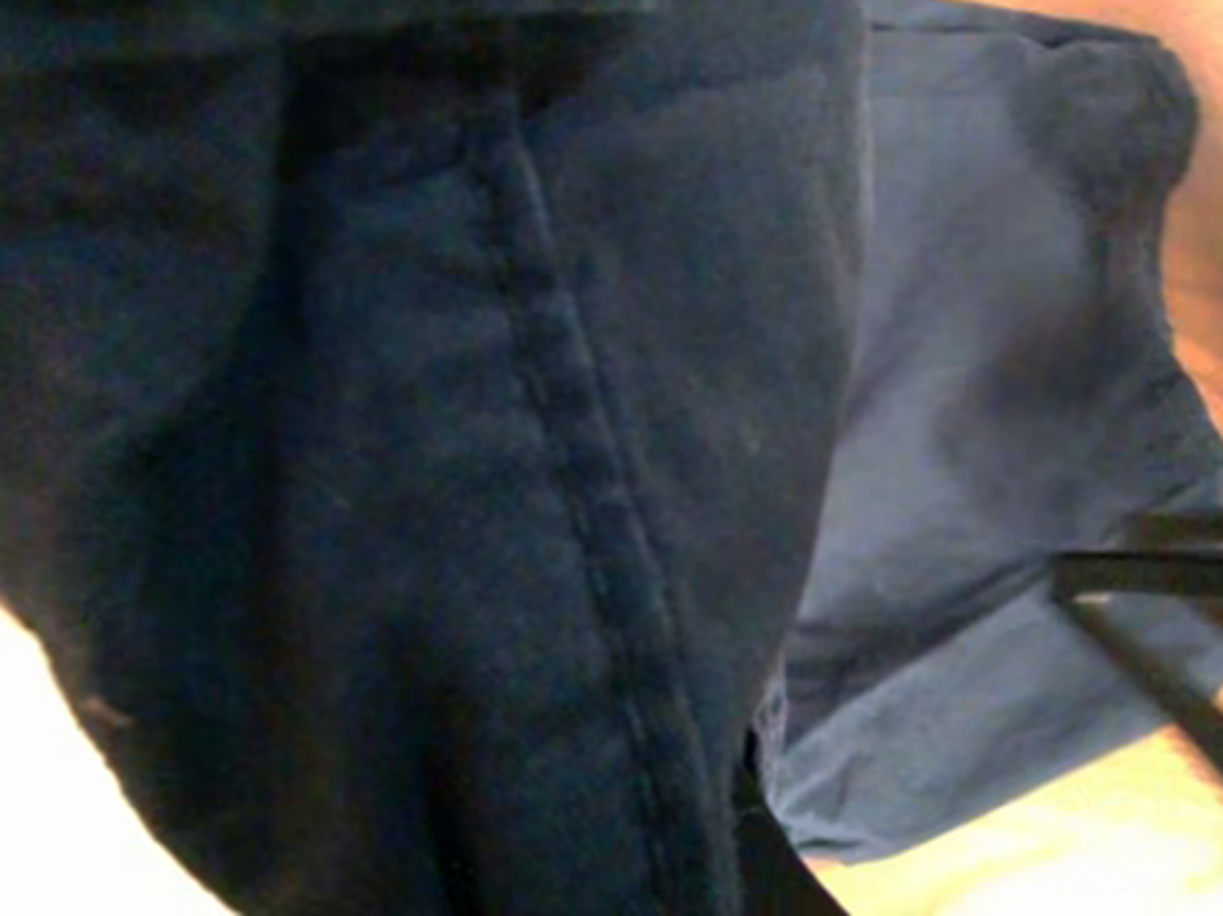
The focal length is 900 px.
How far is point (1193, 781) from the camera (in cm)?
37.8
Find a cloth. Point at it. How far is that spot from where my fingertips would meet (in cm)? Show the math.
Where the fingertips would meet: pixel (608, 737), depth ≈ 9.5 cm
Cloth: pixel (1027, 433), depth ≈ 30.9 cm
Forward = object depth - fingertip depth = 30.9 - 9.5 = 21.4 cm
Right of the fingertips ≈ 14.3 cm
Down from the fingertips ≈ -2.9 cm
Total distance = √(forward² + right² + down²) = √(21.4² + 14.3² + (-2.9)²) = 25.9 cm
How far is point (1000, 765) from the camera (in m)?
0.315
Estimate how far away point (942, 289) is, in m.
0.300
